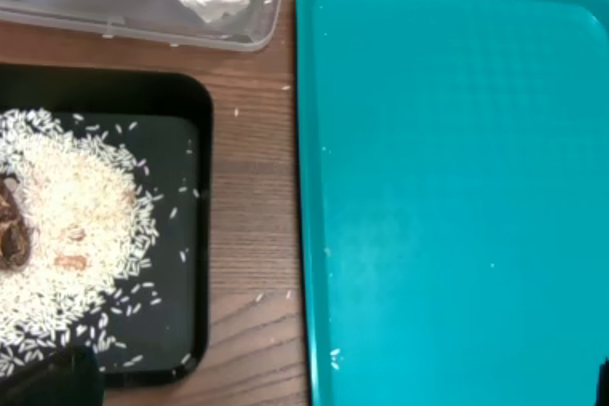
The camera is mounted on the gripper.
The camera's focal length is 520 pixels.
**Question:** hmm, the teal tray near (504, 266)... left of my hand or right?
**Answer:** Right

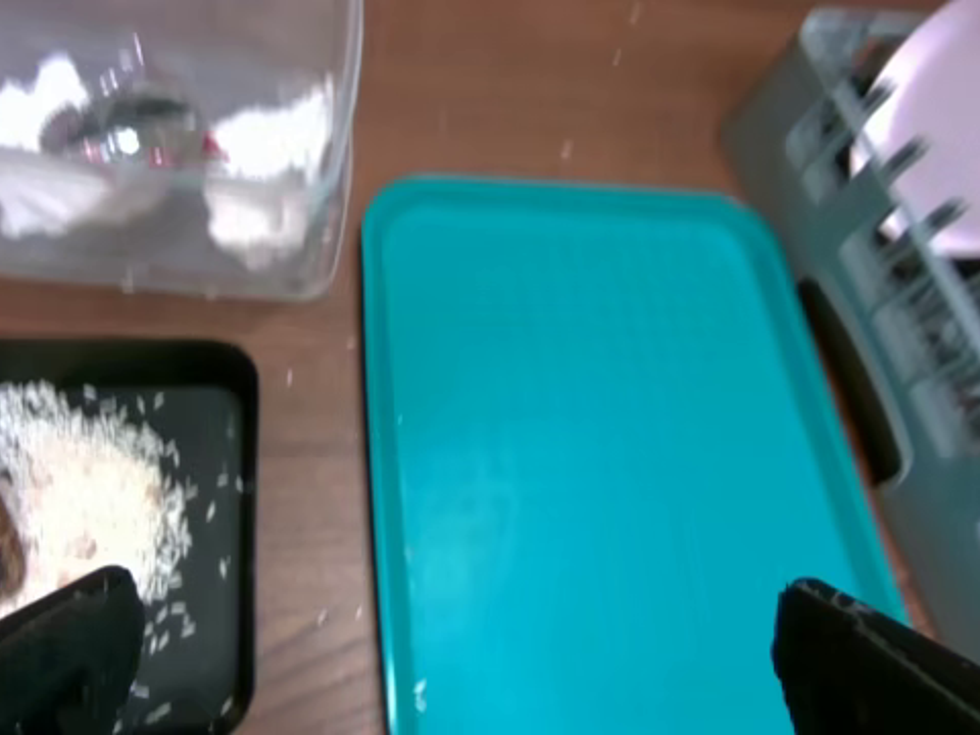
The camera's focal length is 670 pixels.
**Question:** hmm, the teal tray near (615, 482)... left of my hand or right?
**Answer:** Right

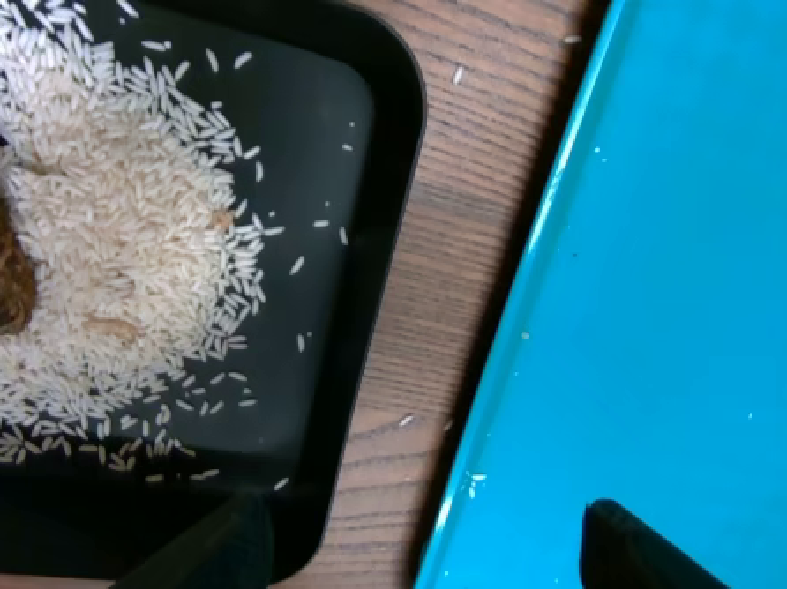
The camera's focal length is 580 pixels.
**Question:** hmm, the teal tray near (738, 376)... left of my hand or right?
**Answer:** Right

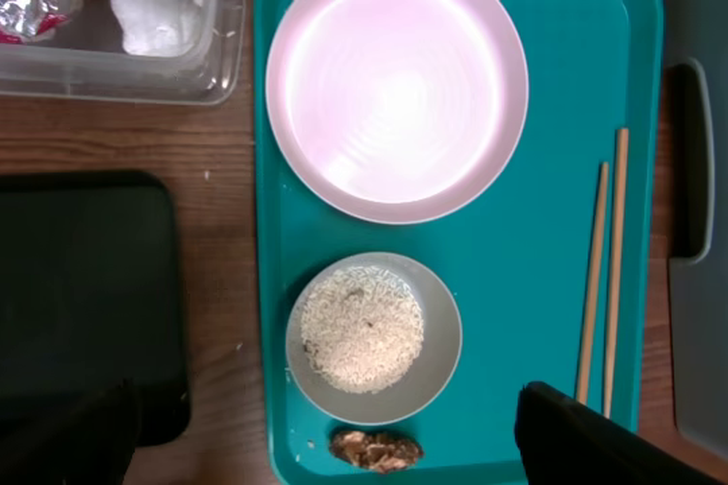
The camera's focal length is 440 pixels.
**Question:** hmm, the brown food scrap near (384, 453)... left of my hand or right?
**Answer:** Right

